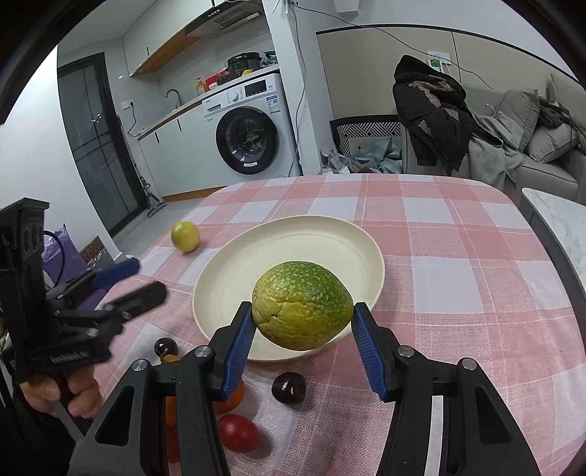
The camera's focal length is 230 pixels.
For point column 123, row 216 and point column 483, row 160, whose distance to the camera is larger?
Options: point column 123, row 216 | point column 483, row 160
point column 123, row 216
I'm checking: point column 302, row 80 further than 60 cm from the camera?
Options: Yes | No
Yes
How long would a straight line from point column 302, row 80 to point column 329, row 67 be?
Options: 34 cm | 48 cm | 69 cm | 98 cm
69 cm
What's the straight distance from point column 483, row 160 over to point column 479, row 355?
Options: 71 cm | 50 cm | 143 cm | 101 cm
101 cm
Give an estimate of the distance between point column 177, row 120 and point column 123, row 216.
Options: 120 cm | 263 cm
120 cm
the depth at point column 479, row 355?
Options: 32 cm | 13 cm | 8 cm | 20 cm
13 cm
